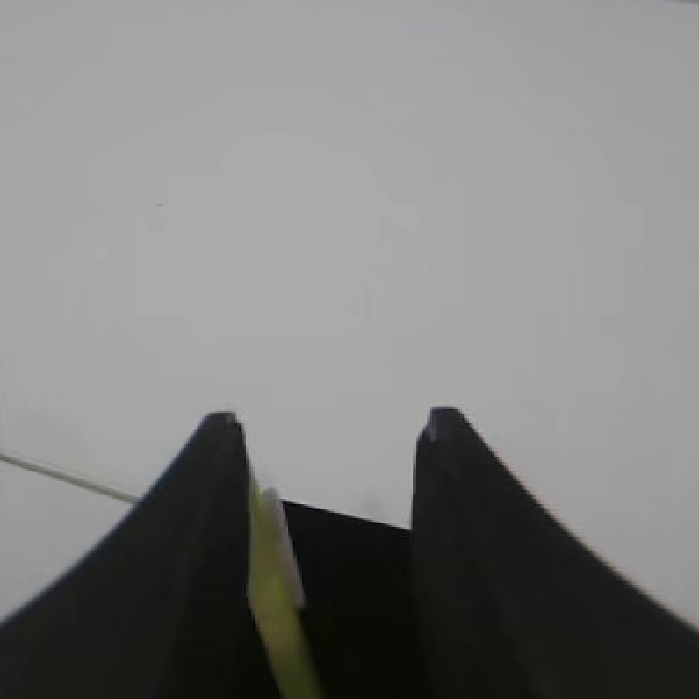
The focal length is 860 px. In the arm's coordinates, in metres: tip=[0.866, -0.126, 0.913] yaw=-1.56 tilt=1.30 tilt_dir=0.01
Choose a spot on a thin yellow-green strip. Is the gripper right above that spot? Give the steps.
Thin yellow-green strip: pixel (280, 587)
Spot straight below the gripper: (324, 689)
Offset right in the picture ≈ -0.008 m
Offset up in the picture ≈ 0.010 m
Picture right, in the arm's axes = (cos(yaw), sin(yaw)) = (cos(-1.56), sin(-1.56)) = (0.011, -1.000)
Picture up, in the arm's axes = (-sin(yaw), cos(yaw)) = (1.000, 0.011)
Move = offset right × picture right + offset up × picture up = -0.008 × (0.011, -1.000) + 0.010 × (1.000, 0.011) = (0.010, 0.008) m
Target = tip + move = (0.866, -0.126) + (0.010, 0.008) = (0.876, -0.118) m
Distance to move = √(0.010² + 0.008²) = 0.013 m
Lined up (within 0.02 m)? 0.013 < 0.02, so yes
